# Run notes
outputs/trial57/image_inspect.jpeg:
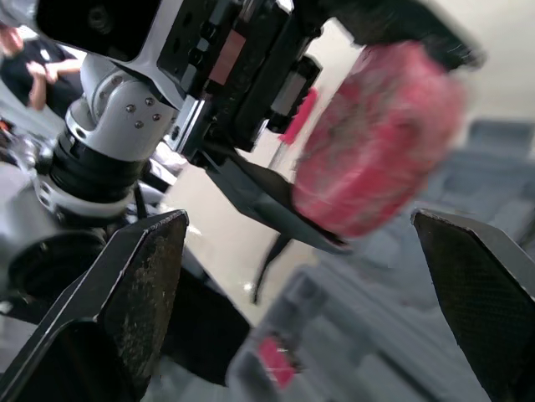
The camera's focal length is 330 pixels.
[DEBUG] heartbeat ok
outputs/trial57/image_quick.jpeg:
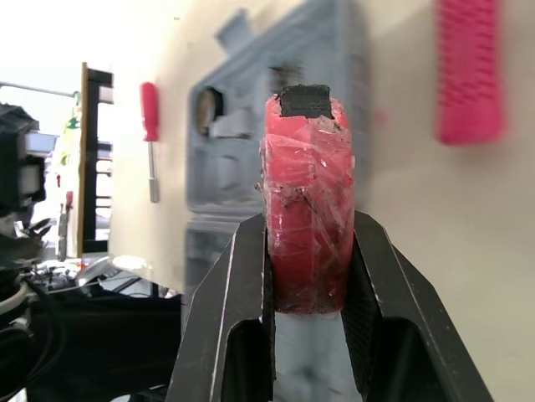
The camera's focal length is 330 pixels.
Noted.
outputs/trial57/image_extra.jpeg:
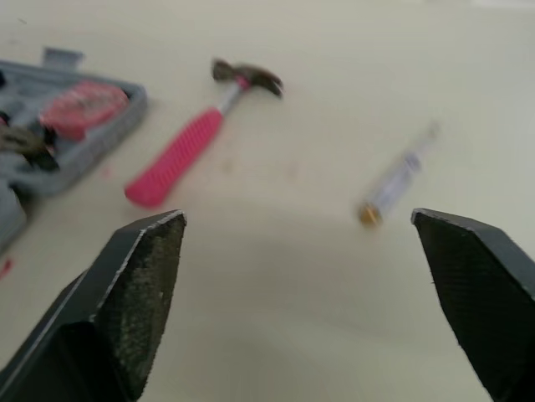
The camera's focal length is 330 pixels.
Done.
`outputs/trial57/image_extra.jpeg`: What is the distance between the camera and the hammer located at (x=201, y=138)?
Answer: 242 millimetres.
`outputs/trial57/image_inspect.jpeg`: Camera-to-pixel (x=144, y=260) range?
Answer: 69 millimetres.
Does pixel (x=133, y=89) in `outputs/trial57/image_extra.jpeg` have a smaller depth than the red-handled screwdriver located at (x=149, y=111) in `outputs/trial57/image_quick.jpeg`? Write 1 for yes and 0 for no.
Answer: 1
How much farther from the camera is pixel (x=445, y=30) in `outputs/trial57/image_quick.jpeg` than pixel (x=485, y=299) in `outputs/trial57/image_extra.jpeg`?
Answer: 55 millimetres.
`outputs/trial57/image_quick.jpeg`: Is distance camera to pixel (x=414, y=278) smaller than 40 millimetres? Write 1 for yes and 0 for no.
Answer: 0
